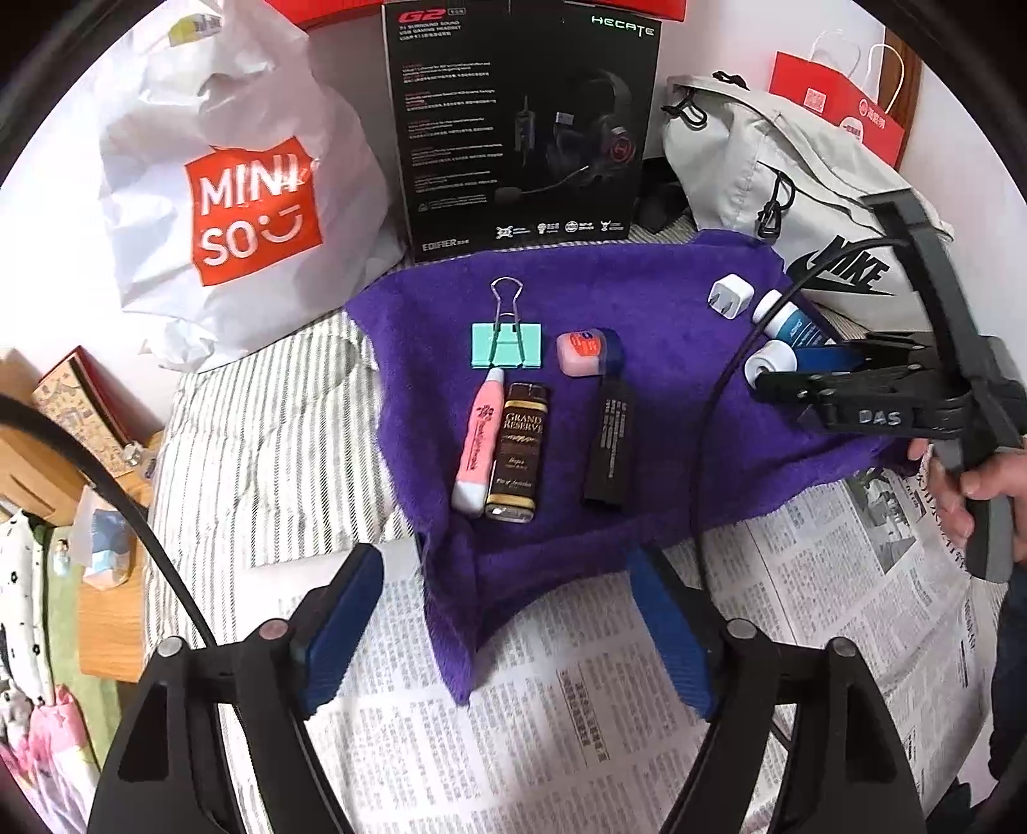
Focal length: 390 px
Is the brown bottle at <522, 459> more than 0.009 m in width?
Yes.
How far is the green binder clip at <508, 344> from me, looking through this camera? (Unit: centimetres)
Looks like 23.0 cm.
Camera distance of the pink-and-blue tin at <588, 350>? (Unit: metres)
Close to 0.217 m.
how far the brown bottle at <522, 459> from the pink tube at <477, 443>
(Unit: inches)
Straight line: 0.9 in.
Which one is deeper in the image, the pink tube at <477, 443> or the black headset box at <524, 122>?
the black headset box
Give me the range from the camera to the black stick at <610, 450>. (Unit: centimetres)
Roughly 19.2 cm.
